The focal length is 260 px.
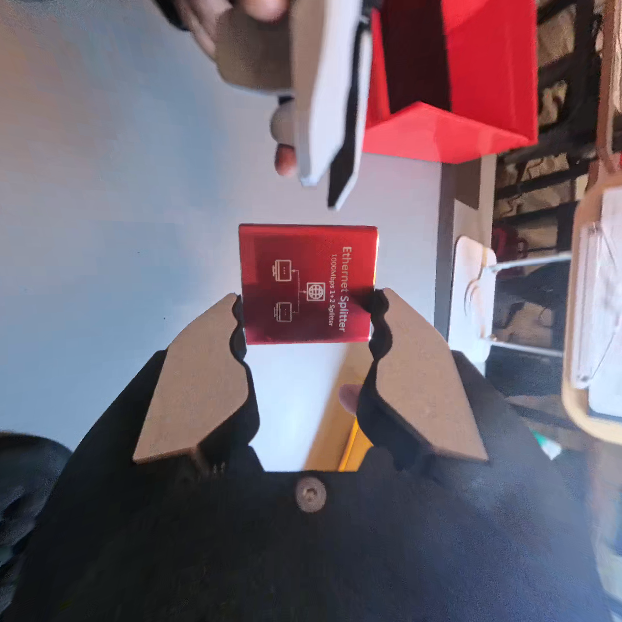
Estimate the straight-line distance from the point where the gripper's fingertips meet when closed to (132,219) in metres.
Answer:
0.147

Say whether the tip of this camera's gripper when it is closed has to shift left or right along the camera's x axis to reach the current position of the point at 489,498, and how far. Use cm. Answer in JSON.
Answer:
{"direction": "right", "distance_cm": 3.6}

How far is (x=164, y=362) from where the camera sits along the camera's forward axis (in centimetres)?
8.4

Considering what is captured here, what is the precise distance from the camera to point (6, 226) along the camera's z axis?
15.4 cm

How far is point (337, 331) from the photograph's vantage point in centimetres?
13.2

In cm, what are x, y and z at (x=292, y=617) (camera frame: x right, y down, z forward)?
(-0.3, 4.3, 3.7)

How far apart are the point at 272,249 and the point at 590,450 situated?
1.789 metres

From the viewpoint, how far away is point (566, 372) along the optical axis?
351 millimetres

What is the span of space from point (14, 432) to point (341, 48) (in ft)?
0.862

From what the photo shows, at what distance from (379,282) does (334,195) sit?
205 millimetres

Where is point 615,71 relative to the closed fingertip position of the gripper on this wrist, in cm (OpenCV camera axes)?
(132.5, -103.6, 99.3)

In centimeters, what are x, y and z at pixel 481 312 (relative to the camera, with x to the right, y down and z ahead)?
(32.6, 0.3, 49.9)

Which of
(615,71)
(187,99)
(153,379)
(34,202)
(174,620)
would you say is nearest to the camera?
(174,620)

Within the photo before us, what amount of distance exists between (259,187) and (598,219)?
16.86 inches

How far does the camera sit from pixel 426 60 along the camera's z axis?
0.275 metres

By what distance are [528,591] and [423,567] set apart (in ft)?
0.049

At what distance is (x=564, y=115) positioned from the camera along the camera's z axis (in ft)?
5.132

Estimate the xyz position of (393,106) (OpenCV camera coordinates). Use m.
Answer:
(0.100, -0.249, 0.318)

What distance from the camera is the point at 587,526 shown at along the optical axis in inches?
48.67

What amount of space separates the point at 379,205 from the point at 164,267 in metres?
0.263

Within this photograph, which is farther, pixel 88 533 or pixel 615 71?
pixel 615 71

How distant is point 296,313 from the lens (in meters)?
0.127

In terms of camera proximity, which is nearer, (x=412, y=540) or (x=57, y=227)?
(x=412, y=540)

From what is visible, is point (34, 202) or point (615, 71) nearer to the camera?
point (34, 202)

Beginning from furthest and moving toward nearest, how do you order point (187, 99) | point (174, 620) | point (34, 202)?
point (187, 99) → point (34, 202) → point (174, 620)

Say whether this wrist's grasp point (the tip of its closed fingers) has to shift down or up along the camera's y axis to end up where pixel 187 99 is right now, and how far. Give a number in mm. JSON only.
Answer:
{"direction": "up", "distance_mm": 157}

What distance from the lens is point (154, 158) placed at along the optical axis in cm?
19.4
